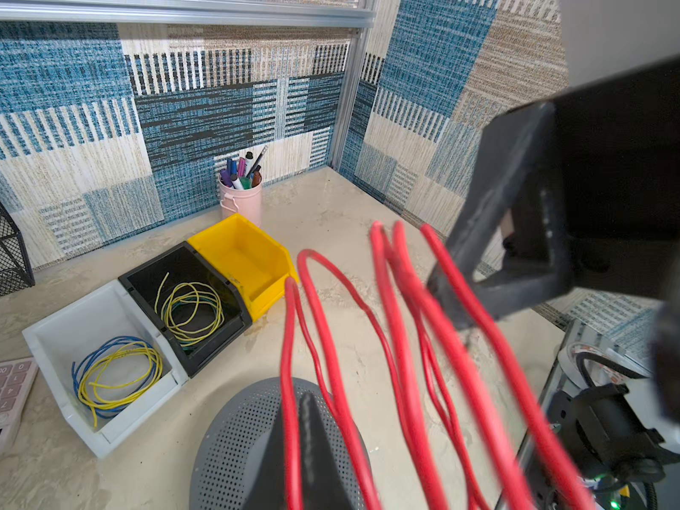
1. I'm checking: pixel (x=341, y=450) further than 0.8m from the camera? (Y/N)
N.
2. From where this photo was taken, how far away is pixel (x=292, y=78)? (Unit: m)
Approx. 0.683m.
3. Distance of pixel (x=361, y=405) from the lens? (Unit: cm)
Approx. 45.5cm.
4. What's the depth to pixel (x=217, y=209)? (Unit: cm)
Approx. 68.7cm.
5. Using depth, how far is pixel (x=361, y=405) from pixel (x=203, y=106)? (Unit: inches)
Approx. 23.8in.
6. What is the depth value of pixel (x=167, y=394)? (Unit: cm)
Approx. 36.2cm.
